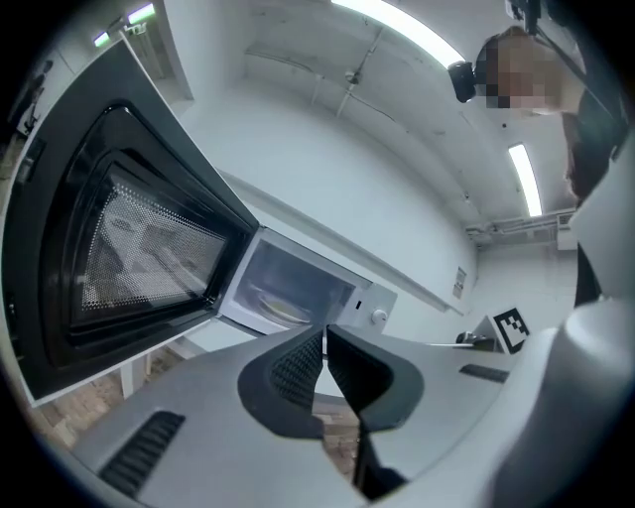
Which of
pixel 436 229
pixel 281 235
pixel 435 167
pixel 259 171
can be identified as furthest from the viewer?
pixel 436 229

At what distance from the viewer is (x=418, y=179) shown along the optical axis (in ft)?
6.668

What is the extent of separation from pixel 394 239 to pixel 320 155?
4.579 feet

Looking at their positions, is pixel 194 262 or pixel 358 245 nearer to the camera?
pixel 194 262

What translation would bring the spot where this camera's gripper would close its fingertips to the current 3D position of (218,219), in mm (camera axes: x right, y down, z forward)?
(-154, -103, 81)

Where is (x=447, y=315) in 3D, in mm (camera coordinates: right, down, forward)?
(2411, 1147, 2199)

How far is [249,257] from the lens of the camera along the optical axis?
334 mm

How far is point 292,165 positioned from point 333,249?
1.070m

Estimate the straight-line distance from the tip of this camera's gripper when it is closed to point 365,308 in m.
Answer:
0.311

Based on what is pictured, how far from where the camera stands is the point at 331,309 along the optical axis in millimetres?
455

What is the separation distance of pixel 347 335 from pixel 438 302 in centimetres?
296.3

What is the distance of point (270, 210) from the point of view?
154.2cm

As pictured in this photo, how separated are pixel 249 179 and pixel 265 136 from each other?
0.616m

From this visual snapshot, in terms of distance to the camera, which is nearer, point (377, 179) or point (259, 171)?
point (259, 171)

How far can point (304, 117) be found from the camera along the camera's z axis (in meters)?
1.590

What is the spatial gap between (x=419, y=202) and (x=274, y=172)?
208.5cm

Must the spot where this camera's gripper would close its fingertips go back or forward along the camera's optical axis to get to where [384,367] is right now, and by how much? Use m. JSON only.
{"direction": "back", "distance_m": 0.056}

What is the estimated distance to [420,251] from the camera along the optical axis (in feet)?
6.357

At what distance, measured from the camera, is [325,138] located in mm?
1648

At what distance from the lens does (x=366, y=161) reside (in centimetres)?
178.0

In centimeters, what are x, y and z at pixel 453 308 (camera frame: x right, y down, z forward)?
(254.6, 102.5, 219.4)

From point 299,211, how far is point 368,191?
920 mm

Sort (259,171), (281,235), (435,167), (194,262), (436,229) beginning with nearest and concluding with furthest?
1. (194,262)
2. (281,235)
3. (259,171)
4. (435,167)
5. (436,229)

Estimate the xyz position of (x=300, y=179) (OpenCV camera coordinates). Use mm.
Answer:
(-213, -826, 1541)

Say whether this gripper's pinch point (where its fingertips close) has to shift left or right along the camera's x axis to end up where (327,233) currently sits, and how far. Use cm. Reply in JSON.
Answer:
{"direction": "right", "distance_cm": 8.7}

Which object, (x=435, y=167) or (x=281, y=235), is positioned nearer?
(x=281, y=235)

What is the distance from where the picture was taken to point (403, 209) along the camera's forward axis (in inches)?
74.29
